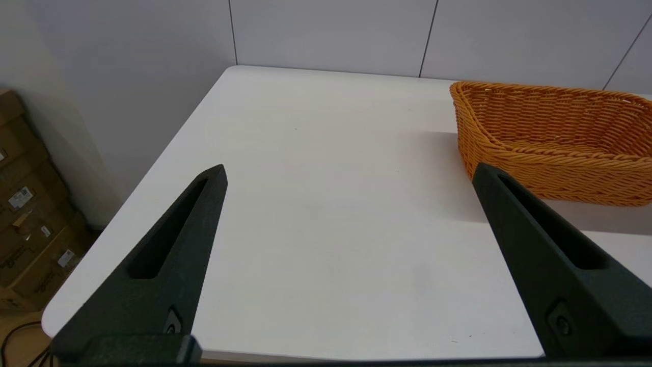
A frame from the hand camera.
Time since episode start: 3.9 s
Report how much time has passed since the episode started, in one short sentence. 3.9 s have passed since the episode started.
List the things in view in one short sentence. A white table, a woven basket, two black gripper fingers, stacked cardboard boxes, some cables and grey panels are in view.
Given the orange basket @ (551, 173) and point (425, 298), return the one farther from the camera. the orange basket @ (551, 173)
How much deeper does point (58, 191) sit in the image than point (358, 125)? 47.3 centimeters
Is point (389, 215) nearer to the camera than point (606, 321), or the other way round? point (606, 321)
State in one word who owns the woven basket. Unknown
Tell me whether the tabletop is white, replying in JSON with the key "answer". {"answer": "yes"}
